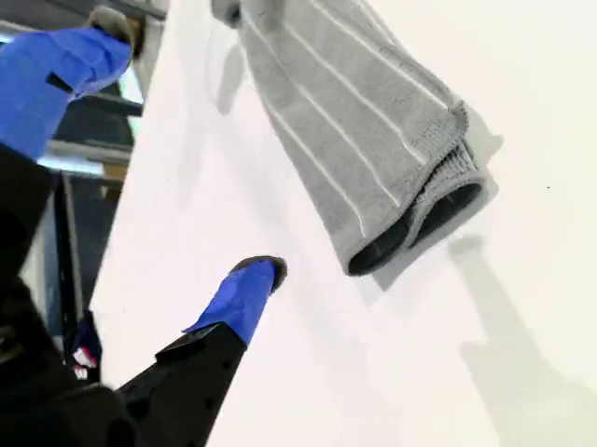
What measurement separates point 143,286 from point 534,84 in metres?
0.626

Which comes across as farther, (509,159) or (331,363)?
(331,363)

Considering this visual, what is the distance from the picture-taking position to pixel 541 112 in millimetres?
184

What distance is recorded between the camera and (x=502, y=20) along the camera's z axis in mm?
199

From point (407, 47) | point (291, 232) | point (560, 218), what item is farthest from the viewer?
point (291, 232)

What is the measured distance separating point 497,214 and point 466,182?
2.3 cm

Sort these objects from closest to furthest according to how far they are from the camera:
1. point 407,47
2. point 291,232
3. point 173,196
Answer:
point 407,47, point 291,232, point 173,196

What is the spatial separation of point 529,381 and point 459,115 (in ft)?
0.404

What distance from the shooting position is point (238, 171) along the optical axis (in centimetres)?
41.9

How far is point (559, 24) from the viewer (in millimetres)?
179

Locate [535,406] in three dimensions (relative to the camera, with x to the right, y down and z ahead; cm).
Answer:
(9.8, 7.7, 17.7)

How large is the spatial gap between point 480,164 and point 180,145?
44.0 cm

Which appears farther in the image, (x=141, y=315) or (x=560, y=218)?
(x=141, y=315)

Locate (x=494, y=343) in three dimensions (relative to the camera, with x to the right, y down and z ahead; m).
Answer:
(0.089, 0.055, 0.194)

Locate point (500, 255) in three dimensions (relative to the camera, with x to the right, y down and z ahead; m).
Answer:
(0.092, 0.015, 0.195)

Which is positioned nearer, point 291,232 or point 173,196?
point 291,232

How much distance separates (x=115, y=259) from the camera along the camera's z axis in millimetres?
847

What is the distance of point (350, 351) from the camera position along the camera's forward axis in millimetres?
272

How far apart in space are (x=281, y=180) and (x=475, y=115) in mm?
177

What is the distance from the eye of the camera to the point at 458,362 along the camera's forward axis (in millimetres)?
208

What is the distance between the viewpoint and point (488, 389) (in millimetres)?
195

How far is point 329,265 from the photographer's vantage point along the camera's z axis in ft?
0.966

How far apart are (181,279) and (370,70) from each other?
1.253 feet
